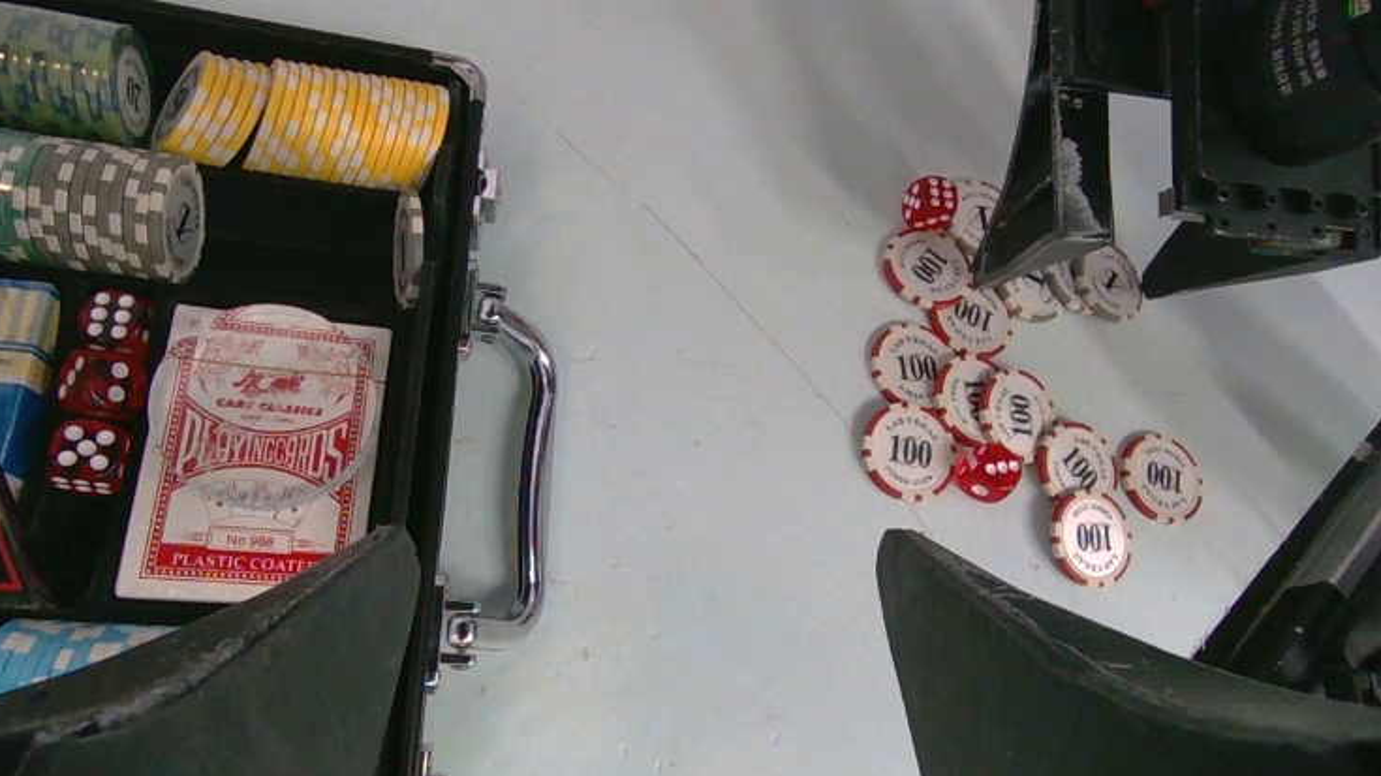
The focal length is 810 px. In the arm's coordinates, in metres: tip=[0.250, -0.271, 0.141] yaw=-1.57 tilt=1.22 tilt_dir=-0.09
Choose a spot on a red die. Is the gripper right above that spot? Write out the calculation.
Red die: pixel (91, 450)
Spot straight below the gripper: (555, 628)
Gap right in the image ≈ -0.138 m
Gap up in the image ≈ 0.044 m
Image right, in the arm's axes = (cos(yaw), sin(yaw)) = (cos(-1.57), sin(-1.57)) = (0.001, -1.000)
Image up, in the arm's axes = (-sin(yaw), cos(yaw)) = (1.000, 0.001)
Move = gap right * image right + gap up * image up = -0.138 * (0.001, -1.000) + 0.044 * (1.000, 0.001) = (0.044, 0.138) m
New position = tip + move = (0.250, -0.271) + (0.044, 0.138) = (0.294, -0.133) m
Length of the move = sqrt(0.044^2 + 0.138^2) = 0.145 m
Lined up (within 0.02 m)? 0.145 >= 0.02, so no
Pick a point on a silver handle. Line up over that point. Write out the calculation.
Silver handle: pixel (478, 630)
Spot straight below the gripper: (555, 628)
Gap right in the image ≈ -0.026 m
Gap up in the image ≈ -0.002 m
Image right, in the arm's axes = (cos(yaw), sin(yaw)) = (cos(-1.57), sin(-1.57)) = (0.001, -1.000)
Image up, in the arm's axes = (-sin(yaw), cos(yaw)) = (1.000, 0.001)
Move = gap right * image right + gap up * image up = -0.026 * (0.001, -1.000) + (-0.002) * (1.000, 0.001) = (-0.002, 0.026) m
New position = tip + move = (0.250, -0.271) + (-0.002, 0.026) = (0.248, -0.245) m
Length of the move = sqrt((-0.002)^2 + 0.026^2) = 0.026 m
Lined up before moving (within 0.02 m)? 0.026 >= 0.02, so no
